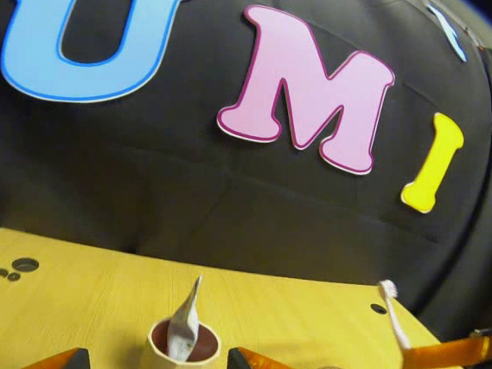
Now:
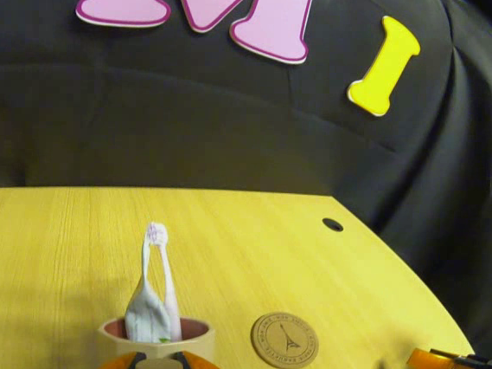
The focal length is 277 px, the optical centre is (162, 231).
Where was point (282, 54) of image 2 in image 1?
[354, 166]
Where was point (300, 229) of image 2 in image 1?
[352, 311]
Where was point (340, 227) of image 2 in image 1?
[384, 310]
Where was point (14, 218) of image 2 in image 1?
[129, 279]
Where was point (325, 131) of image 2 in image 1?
[379, 229]
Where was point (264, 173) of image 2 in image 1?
[327, 265]
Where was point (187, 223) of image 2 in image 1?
[265, 300]
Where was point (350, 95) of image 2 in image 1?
[403, 197]
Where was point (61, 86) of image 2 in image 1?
[192, 180]
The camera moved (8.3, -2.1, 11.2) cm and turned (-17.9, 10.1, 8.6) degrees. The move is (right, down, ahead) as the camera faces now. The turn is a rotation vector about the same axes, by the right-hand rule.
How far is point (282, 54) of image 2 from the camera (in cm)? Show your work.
Same point in image 1: (354, 166)
Lens distortion: too large to triangulate
Depth by eye: about 32.2 cm
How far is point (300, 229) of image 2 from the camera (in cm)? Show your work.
Same point in image 1: (352, 311)
Lens distortion: too large to triangulate
Depth by eye: about 48.7 cm
